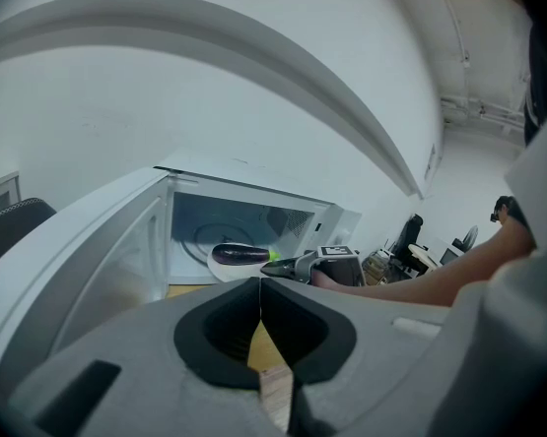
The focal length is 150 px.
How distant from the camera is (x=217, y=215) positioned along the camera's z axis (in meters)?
0.489

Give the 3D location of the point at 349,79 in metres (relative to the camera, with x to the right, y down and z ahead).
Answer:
(0.362, -0.618, 0.476)

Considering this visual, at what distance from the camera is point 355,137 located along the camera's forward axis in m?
0.870

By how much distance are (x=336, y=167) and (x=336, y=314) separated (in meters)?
1.000

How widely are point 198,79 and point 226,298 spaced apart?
2.246 ft

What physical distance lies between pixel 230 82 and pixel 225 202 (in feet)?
1.590

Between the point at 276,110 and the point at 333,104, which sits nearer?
the point at 276,110

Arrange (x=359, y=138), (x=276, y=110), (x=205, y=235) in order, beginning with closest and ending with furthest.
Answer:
(x=205, y=235)
(x=276, y=110)
(x=359, y=138)

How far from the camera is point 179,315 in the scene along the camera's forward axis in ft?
0.186

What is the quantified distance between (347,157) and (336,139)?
0.580ft

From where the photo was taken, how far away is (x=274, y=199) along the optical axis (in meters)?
0.256

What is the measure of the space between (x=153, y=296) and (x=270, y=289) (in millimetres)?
230

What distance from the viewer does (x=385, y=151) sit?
3.583 ft

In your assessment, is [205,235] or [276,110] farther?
[276,110]

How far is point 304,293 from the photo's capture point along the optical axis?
3.32 inches

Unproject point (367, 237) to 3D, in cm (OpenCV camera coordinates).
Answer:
(114.0, 24.6, 168.2)

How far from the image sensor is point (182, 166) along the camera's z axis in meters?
0.181

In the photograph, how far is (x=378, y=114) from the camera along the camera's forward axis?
0.658 meters

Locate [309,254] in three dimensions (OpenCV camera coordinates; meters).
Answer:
(0.065, 0.064, 0.261)

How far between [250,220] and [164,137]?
0.466 metres

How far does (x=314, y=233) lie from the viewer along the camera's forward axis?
36.5 centimetres

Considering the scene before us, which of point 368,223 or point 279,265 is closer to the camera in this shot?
point 279,265

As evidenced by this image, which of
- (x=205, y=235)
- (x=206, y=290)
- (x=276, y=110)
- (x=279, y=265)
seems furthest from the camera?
(x=276, y=110)
